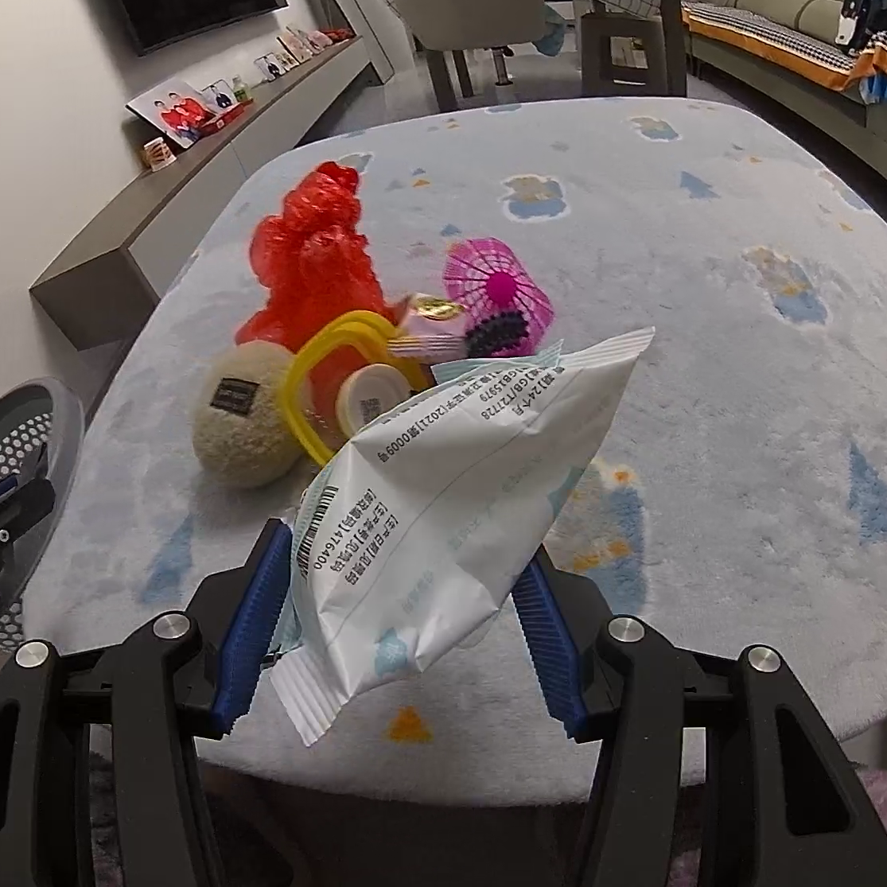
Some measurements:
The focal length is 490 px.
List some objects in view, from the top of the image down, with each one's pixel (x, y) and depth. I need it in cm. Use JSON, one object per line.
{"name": "red plastic bag", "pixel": [312, 259], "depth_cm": 23.5}
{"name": "beige fuzzy ball", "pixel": [241, 437], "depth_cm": 22.1}

